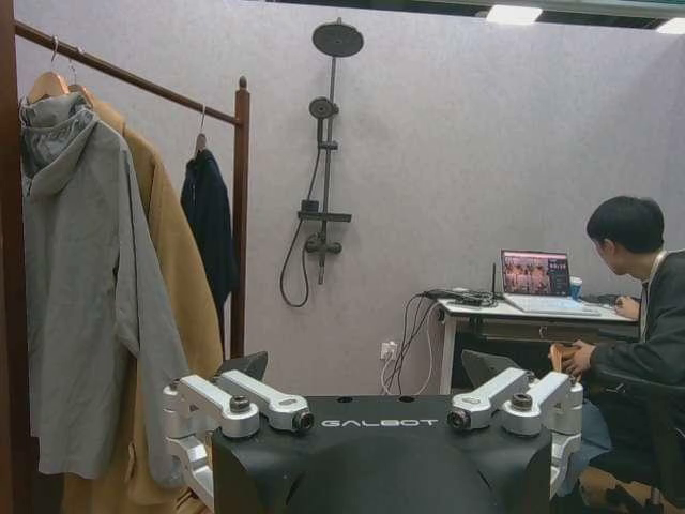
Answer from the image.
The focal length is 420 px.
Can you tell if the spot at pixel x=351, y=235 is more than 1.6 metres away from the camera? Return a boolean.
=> True
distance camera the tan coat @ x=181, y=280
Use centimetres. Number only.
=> 79.1
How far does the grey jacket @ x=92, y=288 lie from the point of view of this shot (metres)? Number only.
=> 0.760
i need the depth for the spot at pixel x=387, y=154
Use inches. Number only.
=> 88.2
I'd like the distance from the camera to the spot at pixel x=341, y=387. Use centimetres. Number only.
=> 236.4
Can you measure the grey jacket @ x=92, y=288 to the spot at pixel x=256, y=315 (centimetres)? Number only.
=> 157.2
